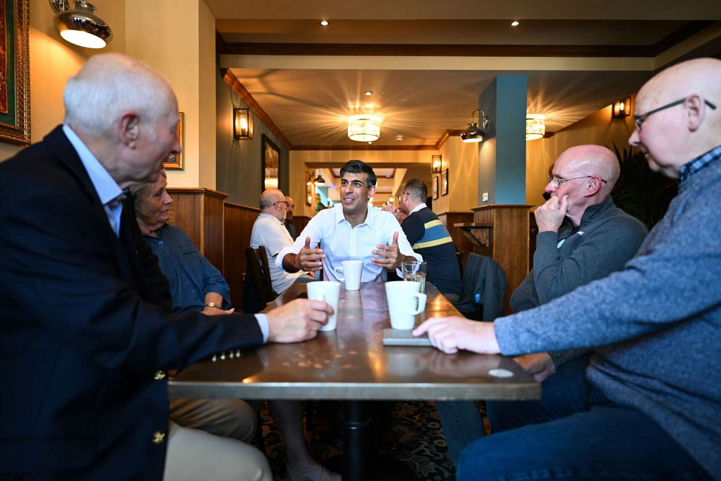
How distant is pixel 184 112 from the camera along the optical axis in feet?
12.9

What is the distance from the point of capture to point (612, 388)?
40.5 inches

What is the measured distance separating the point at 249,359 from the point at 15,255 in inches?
18.3

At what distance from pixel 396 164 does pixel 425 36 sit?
565 centimetres

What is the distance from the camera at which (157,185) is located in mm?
1970

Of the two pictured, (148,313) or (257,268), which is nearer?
(148,313)

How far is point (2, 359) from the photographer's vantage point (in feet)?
2.70

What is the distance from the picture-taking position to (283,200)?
445 centimetres

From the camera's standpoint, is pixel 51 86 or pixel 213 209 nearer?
pixel 51 86

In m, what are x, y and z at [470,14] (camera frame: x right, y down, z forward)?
(1.07, -2.19, 4.17)

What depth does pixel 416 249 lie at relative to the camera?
11.6 feet

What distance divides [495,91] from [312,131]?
4229 mm

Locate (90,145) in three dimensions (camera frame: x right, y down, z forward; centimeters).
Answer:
(-59, -21, 95)

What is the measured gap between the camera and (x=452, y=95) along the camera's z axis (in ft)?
21.2

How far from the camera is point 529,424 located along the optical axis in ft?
4.46

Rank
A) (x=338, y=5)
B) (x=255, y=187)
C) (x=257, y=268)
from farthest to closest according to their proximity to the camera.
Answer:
1. (x=255, y=187)
2. (x=338, y=5)
3. (x=257, y=268)

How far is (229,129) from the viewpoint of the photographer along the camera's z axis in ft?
18.3

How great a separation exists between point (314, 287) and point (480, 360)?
0.45 m

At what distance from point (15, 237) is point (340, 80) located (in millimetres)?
5565

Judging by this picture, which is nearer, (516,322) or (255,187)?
(516,322)

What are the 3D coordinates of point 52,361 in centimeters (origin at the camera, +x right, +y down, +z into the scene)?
(-59, 23, 82)

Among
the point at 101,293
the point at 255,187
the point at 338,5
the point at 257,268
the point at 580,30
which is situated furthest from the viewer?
the point at 255,187

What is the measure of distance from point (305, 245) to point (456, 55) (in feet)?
13.8
